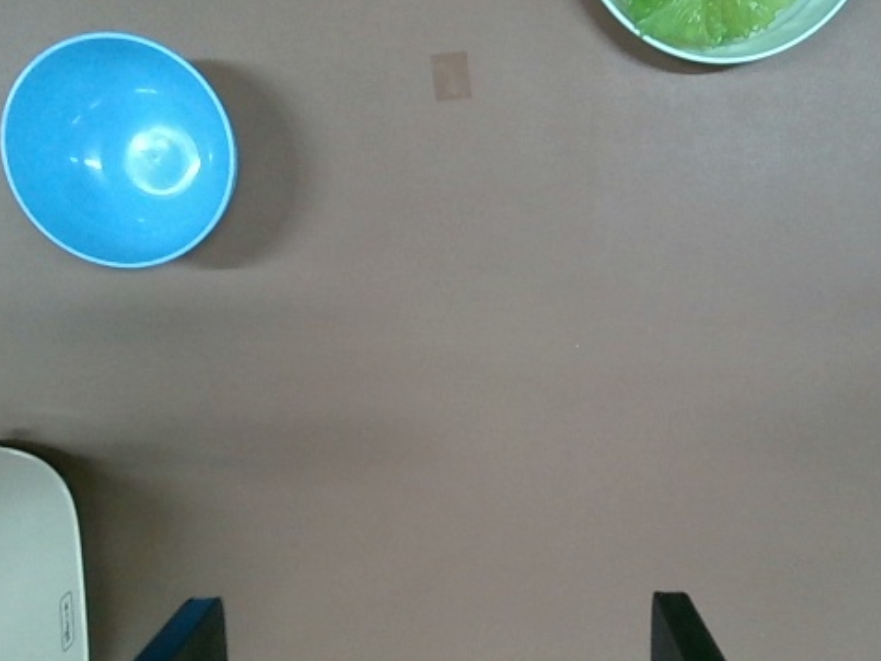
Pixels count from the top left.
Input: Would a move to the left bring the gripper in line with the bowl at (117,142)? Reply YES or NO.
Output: YES.
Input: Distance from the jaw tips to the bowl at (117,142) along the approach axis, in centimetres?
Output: 31.1 cm.
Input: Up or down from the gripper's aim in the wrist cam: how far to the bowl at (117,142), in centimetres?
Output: 16.1 cm up.
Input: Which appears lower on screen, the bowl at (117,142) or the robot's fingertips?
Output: The robot's fingertips.
